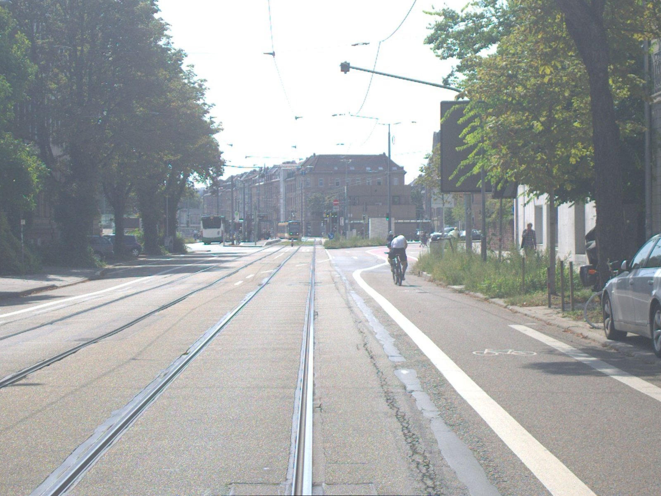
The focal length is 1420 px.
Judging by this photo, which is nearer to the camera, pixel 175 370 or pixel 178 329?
pixel 175 370

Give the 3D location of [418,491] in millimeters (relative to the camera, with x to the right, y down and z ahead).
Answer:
(520, 1430, 8394)

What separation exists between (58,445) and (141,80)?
184ft

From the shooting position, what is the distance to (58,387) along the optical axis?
1380cm

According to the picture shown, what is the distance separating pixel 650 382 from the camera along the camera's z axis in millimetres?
14410

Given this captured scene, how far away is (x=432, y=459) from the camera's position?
953 centimetres

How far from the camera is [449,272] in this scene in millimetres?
45464

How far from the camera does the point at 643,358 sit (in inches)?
671

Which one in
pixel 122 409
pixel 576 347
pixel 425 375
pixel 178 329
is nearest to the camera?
pixel 122 409

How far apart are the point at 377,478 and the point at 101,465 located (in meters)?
1.93

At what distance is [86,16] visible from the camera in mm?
62435

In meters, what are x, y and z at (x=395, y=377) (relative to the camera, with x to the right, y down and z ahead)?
(0.66, 1.32, 14.57)

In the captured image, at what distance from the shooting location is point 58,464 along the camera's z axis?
9334 millimetres

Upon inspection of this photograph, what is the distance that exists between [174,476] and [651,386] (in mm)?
6576

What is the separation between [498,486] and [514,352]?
9.52 metres

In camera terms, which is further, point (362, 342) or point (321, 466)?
point (362, 342)

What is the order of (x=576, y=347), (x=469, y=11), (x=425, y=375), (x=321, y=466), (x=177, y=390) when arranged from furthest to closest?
(x=469, y=11) → (x=576, y=347) → (x=425, y=375) → (x=177, y=390) → (x=321, y=466)

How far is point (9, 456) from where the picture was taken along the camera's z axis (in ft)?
31.3

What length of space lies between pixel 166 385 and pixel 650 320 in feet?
21.9

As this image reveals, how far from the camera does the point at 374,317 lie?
24.4 meters

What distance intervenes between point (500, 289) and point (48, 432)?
887 inches

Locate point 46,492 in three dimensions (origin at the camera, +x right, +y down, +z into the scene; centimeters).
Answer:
(-170, 145, 843)

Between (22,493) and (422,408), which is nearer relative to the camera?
(22,493)
